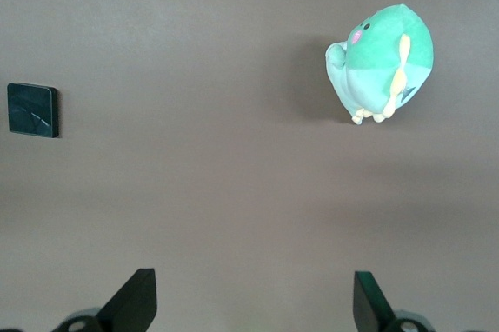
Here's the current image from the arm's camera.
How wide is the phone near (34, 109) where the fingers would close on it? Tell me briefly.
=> Something like 81 millimeters.
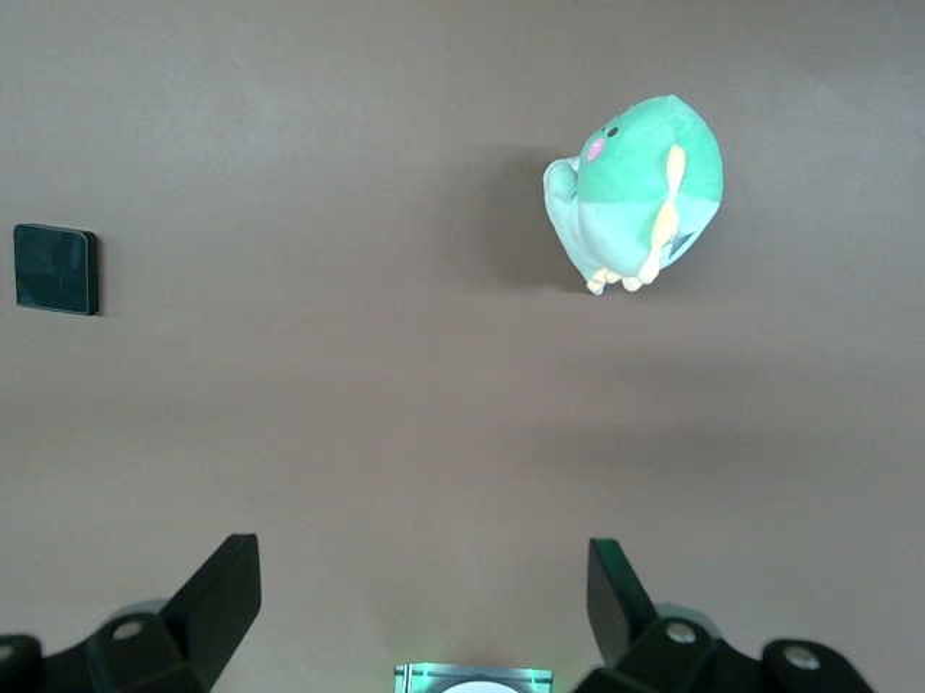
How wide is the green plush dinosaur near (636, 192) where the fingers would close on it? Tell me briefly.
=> Something like 110 millimeters.
